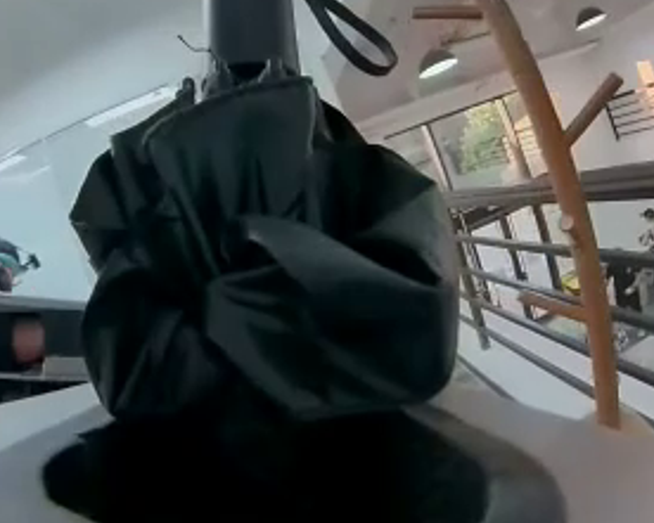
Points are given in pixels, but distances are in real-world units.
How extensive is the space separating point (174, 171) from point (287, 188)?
0.027 m

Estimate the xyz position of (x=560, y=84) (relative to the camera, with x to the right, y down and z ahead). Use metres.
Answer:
(3.973, -2.724, 5.048)

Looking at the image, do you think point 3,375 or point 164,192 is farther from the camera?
point 3,375

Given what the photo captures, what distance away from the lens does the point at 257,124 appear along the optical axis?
0.079 m

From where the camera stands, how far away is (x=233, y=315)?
0.070 meters

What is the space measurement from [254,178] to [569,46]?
280.21 inches

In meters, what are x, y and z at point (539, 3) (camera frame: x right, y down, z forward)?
(3.298, -3.575, 4.128)

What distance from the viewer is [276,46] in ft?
0.341

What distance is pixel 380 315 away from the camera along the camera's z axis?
7.4cm

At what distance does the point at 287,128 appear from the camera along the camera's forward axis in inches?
3.19

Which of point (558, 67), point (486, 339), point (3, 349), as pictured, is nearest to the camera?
point (3, 349)

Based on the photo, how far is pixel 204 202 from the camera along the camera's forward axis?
0.077 metres

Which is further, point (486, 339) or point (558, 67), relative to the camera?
point (558, 67)

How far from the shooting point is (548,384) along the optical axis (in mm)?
1550

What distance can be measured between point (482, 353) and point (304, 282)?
2.275 m

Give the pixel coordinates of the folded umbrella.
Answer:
[259,275]

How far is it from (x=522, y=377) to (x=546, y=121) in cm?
169.6

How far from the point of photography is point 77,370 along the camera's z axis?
0.413ft
